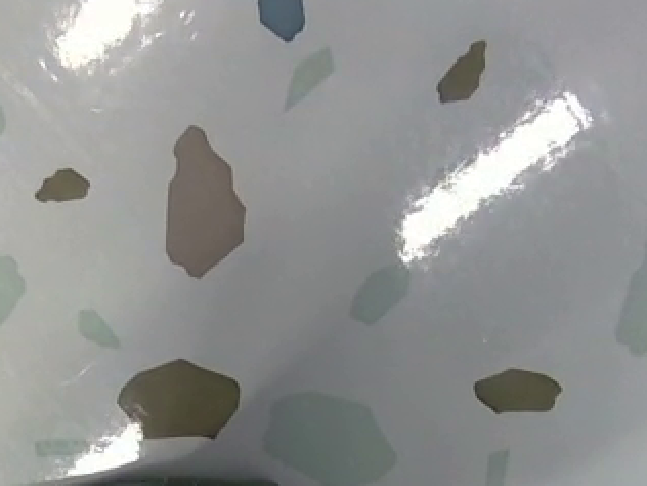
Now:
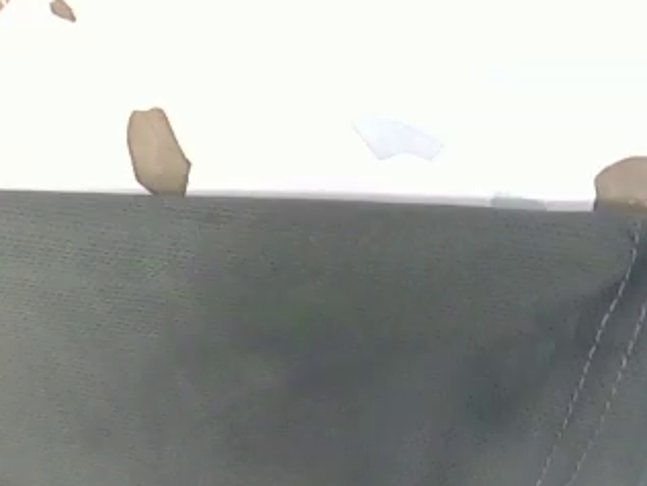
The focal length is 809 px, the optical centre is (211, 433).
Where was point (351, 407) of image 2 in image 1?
out of view
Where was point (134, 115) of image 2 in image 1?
out of view
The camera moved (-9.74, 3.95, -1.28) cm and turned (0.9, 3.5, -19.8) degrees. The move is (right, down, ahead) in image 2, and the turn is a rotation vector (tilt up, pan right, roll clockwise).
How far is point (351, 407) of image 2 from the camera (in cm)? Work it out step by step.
In image 1: out of view, so can't triangulate
Depth by eye: about 18.4 cm
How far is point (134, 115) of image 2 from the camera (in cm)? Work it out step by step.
In image 1: out of view, so can't triangulate
Depth by eye: about 16.8 cm
